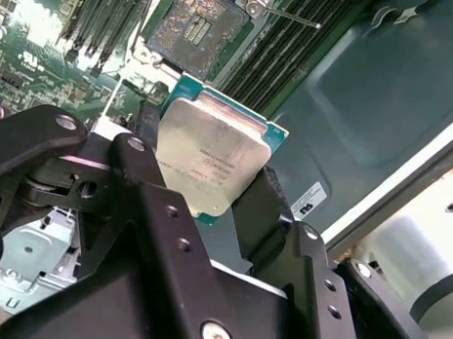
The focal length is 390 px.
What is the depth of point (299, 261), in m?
0.103
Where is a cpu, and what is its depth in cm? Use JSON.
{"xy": [217, 157], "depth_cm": 14.4}
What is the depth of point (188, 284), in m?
0.069
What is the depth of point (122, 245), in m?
0.090
